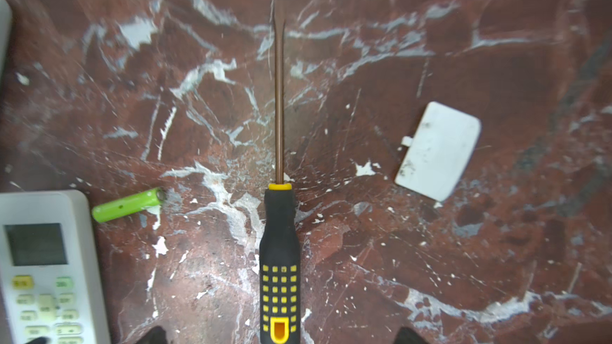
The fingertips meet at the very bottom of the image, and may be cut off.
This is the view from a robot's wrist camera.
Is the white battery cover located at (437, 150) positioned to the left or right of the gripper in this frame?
right
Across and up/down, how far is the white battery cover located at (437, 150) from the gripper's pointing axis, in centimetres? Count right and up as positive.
(9.7, 4.9)
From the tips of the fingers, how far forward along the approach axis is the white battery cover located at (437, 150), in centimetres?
7.7
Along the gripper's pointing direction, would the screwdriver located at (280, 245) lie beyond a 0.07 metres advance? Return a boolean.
false
